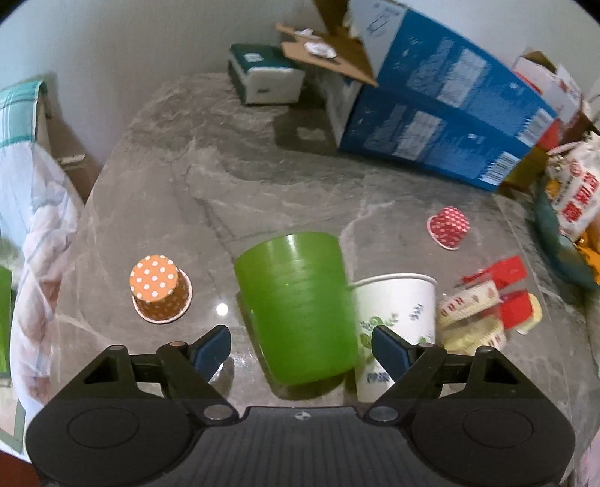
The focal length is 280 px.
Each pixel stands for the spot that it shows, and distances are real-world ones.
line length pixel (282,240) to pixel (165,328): 0.108 m
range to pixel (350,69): 0.239 m
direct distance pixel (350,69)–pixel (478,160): 0.237 m
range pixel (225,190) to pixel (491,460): 0.271 m
